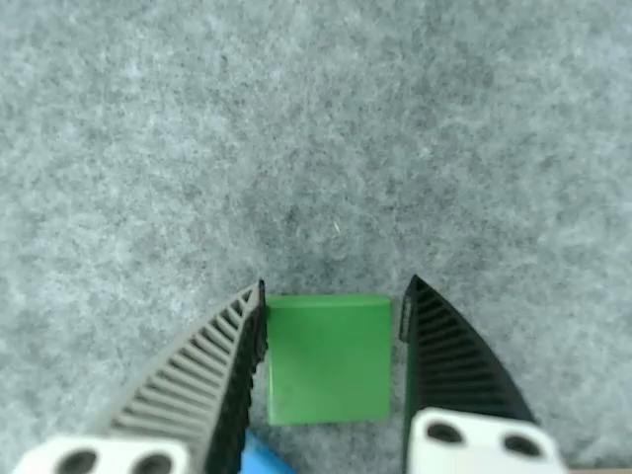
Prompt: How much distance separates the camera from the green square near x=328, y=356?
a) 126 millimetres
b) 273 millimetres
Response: a)

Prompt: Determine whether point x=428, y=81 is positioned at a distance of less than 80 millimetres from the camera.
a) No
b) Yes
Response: a)

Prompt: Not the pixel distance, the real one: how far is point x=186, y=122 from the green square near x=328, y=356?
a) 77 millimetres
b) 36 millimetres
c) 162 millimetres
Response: a)

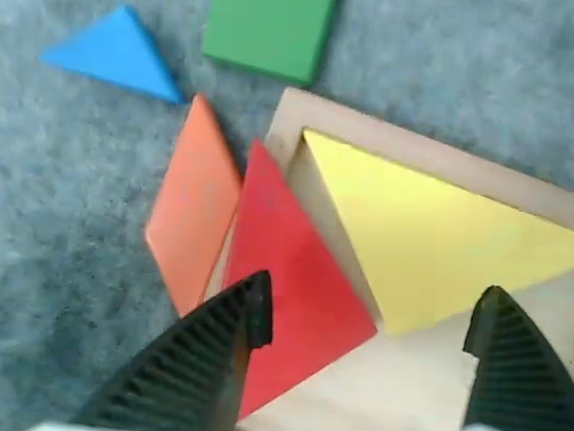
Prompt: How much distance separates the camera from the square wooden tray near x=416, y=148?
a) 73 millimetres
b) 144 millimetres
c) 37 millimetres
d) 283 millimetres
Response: b)

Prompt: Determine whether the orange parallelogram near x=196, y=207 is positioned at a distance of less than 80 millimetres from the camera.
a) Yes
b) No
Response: b)

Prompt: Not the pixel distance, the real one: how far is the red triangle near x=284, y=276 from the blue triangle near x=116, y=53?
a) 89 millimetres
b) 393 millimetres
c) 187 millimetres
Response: a)

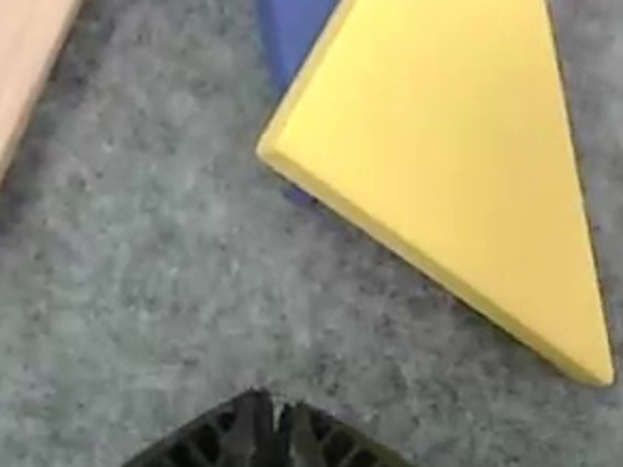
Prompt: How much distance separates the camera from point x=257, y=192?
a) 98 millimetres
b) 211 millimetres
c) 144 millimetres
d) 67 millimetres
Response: c)

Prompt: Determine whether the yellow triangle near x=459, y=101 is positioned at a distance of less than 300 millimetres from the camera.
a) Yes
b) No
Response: a)

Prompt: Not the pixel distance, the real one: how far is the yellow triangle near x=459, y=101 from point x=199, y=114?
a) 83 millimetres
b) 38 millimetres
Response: b)

